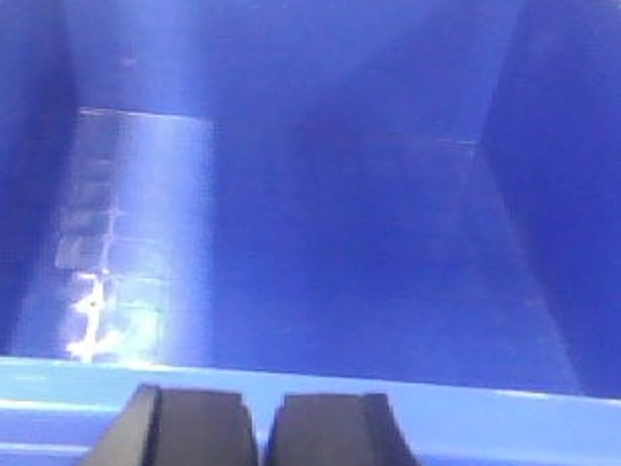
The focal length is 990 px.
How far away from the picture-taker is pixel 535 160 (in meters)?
0.614

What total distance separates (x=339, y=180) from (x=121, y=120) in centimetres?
15.5

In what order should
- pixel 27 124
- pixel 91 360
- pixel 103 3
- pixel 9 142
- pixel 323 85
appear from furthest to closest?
pixel 323 85
pixel 103 3
pixel 27 124
pixel 9 142
pixel 91 360

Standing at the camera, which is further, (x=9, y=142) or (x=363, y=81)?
(x=363, y=81)

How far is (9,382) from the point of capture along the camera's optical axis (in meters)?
0.235

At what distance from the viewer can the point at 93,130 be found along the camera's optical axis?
0.660 meters

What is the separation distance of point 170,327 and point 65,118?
0.211 m

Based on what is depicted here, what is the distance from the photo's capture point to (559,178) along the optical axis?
576mm

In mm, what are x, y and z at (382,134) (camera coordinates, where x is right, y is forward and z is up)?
(50, 707, 70)

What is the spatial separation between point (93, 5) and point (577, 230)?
33.0cm

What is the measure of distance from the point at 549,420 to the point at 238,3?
450mm

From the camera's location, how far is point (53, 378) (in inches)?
9.40

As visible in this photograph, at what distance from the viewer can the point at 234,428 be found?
0.115 meters

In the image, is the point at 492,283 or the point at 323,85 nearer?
the point at 492,283

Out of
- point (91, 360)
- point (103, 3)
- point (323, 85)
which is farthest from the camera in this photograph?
point (323, 85)

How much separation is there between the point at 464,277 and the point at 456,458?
34.5cm

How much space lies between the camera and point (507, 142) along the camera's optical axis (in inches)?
26.16

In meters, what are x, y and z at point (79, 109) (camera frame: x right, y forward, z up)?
(-0.157, 0.671, 0.084)

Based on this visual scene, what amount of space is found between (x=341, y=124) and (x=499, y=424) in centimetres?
46.7

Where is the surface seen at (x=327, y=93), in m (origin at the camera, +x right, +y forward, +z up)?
(0.012, 0.688, 0.096)

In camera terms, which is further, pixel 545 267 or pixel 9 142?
pixel 545 267

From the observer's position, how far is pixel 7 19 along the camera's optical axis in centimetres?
51.9

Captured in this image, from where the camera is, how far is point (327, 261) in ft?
1.894
